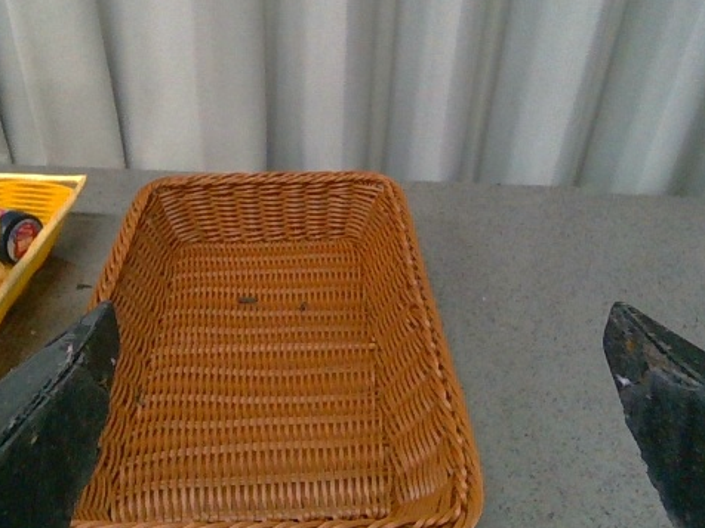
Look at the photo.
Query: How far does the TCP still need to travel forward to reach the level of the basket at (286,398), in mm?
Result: Estimated 203 mm.
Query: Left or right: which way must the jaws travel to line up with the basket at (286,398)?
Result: Left, no doubt.
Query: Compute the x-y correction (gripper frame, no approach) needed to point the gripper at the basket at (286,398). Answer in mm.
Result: Move 19 mm to the left and 264 mm down.
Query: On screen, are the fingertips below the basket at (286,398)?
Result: No.
